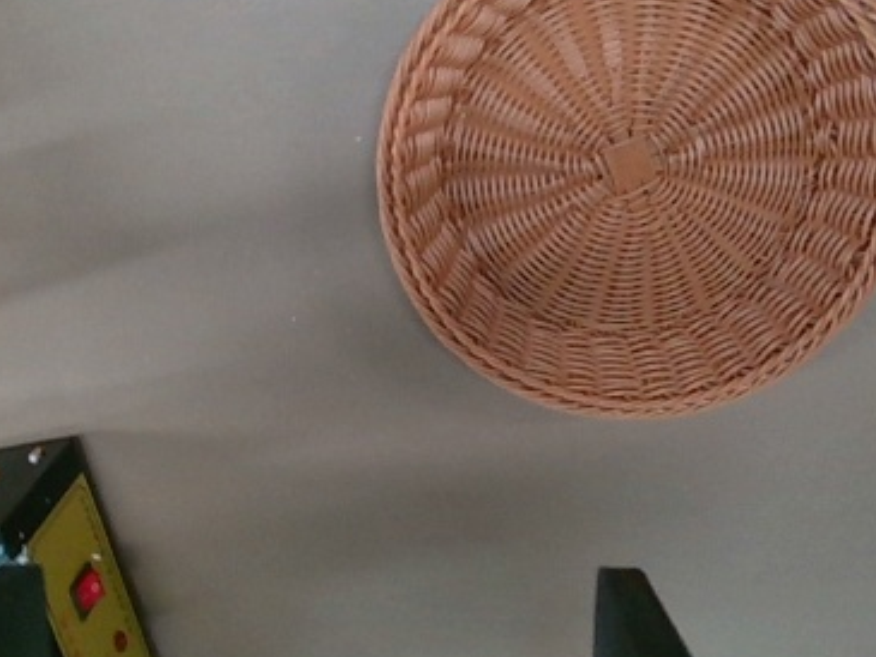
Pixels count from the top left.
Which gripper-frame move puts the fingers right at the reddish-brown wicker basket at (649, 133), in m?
It's 0.161 metres right, 0.076 metres up and 0.395 metres forward.
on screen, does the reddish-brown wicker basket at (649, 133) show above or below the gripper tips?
In the image, the reddish-brown wicker basket at (649, 133) is above the gripper tips.
